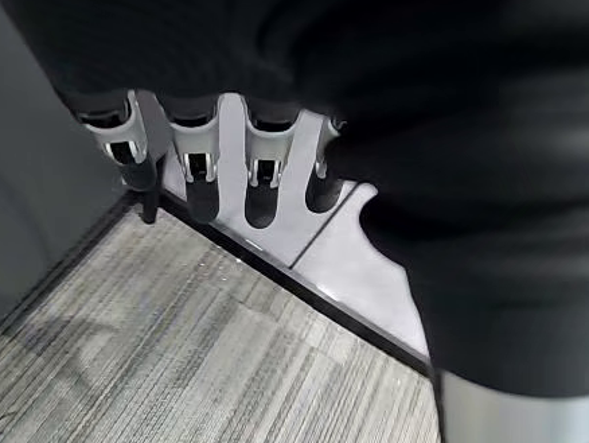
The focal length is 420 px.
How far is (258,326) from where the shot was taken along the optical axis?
2.122 ft

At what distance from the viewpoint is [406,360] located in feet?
2.250

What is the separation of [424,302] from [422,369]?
2.226 ft

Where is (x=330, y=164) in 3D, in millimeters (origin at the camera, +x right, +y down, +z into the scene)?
(6, -9, 75)

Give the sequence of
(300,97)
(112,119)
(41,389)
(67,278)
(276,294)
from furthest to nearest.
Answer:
1. (276,294)
2. (67,278)
3. (41,389)
4. (112,119)
5. (300,97)

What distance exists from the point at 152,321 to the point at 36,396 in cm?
17.7

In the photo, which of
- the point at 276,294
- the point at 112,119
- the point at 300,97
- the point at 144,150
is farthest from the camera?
the point at 276,294

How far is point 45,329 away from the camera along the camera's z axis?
534mm

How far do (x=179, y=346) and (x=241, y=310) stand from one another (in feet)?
0.372

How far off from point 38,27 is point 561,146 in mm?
74

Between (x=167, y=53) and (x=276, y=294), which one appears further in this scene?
(x=276, y=294)

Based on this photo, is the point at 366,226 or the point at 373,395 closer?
the point at 366,226

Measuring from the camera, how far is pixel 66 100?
96 millimetres

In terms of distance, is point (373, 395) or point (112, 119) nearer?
point (112, 119)

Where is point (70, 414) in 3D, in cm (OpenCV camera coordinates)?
(-28.7, 24.5, 49.1)

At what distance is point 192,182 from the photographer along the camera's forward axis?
0.167 metres

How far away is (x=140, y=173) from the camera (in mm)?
155

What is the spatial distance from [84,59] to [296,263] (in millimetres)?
584

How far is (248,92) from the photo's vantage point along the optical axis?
7.9 centimetres

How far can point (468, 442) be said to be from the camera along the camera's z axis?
3.08 inches

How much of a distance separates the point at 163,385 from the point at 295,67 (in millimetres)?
577

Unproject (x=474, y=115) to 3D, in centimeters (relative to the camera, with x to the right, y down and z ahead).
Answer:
(2.1, -1.2, 5.5)

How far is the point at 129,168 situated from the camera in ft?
0.492
